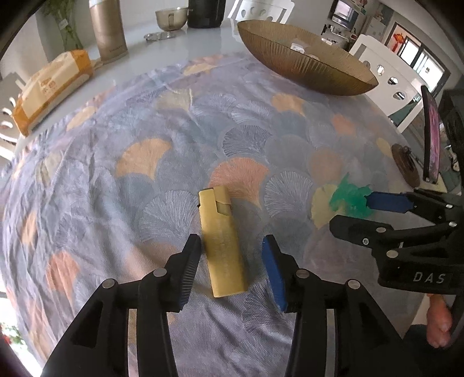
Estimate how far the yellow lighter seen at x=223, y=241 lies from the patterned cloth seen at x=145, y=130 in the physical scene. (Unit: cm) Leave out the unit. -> 13.7
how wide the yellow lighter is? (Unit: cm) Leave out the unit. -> 2.4
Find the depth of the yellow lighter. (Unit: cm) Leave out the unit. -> 11.6
